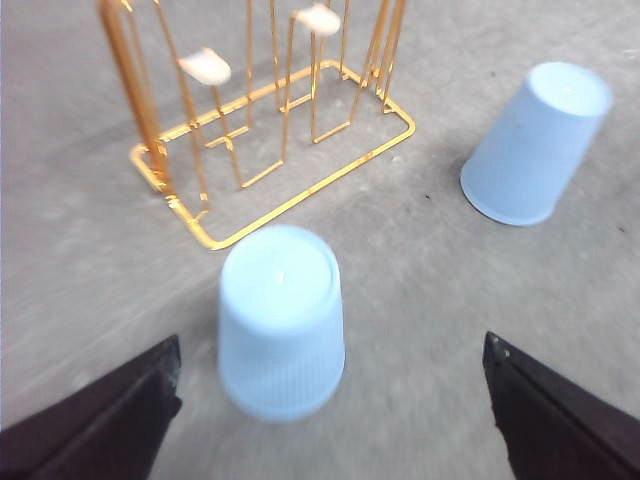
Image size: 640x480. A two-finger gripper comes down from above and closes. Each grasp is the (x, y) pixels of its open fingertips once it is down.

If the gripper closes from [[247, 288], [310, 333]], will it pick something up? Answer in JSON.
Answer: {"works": false, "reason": "too_narrow"}

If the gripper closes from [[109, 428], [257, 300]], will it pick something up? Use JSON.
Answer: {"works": false, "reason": "finger_hits_object"}

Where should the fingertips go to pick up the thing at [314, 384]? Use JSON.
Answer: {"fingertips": [[200, 322], [356, 312]]}

